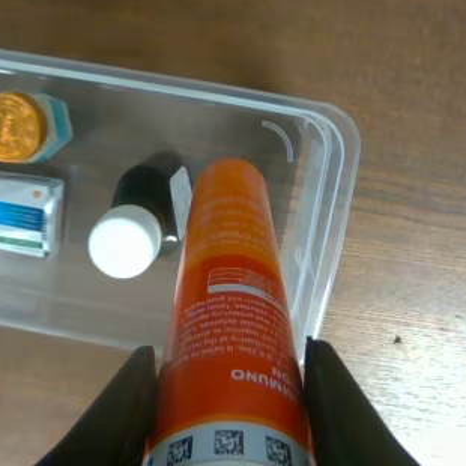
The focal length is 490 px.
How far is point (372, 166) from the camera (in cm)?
31.3
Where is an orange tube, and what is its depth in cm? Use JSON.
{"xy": [230, 382], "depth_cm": 7.7}
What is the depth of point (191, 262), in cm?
11.6
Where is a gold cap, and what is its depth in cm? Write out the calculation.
Pixel: (9, 127)
Edges: (10, 92), (10, 161)
Span in the image = 161 - 92 = 69 px
Physical span: about 3.8 cm
Distance = focal length * physical span / span in the image = 490 * 3.8 / 69 = 27.0 cm
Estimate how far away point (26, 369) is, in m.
0.364
